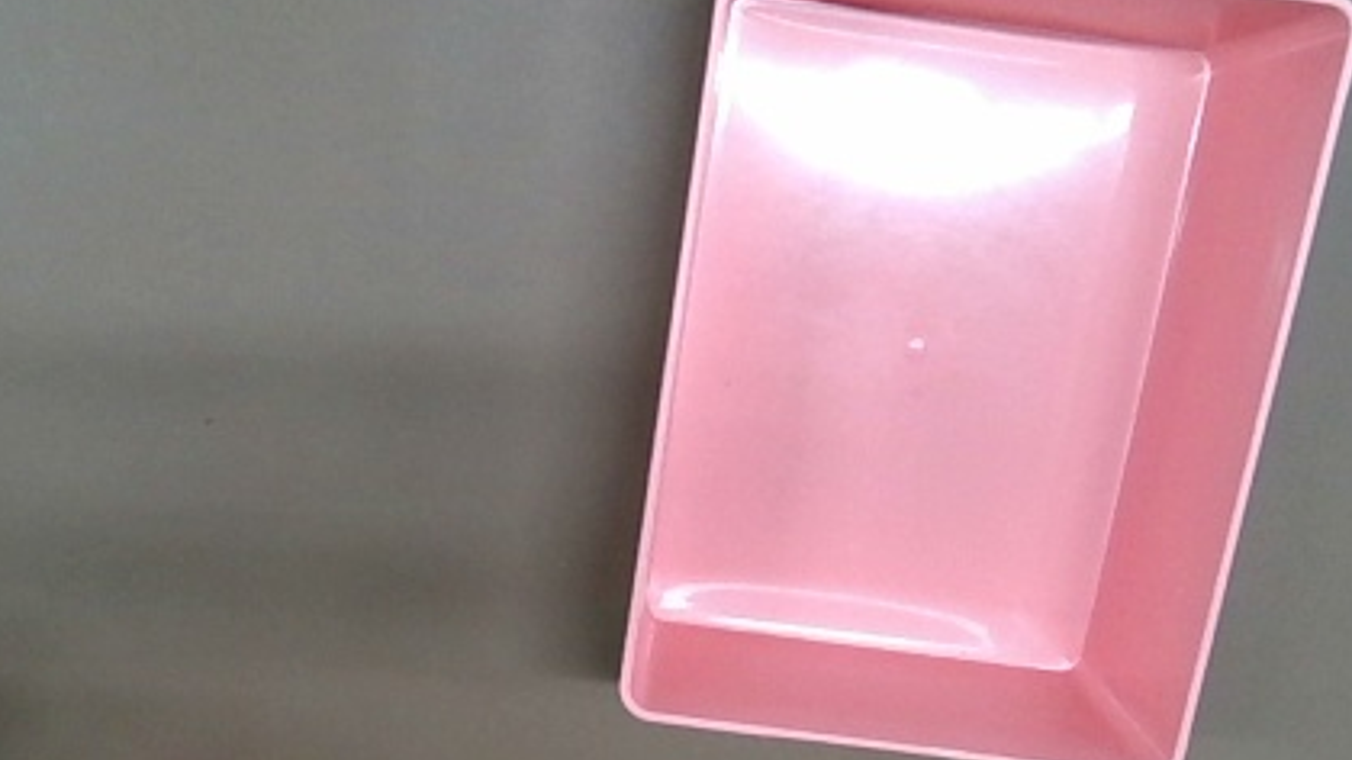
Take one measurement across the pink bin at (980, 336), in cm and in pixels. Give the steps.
Physical size ~ 25.7 cm
Edges: (674, 314), (1270, 397)
Apparent size = sqrt((1270 - 674)**2 + (397 - 314)**2) = 602 px
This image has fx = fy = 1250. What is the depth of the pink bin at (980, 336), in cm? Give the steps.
Distance from the camera = focal length * physical size / apparent size = 1250 * 25.7 / 602 = 53.4 cm
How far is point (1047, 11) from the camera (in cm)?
52.7
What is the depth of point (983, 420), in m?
0.60
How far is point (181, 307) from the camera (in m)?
0.60
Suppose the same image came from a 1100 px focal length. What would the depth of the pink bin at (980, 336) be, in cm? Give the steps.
Distance from the camera = focal length * physical size / apparent size = 1100 * 25.7 / 602 = 47.0 cm
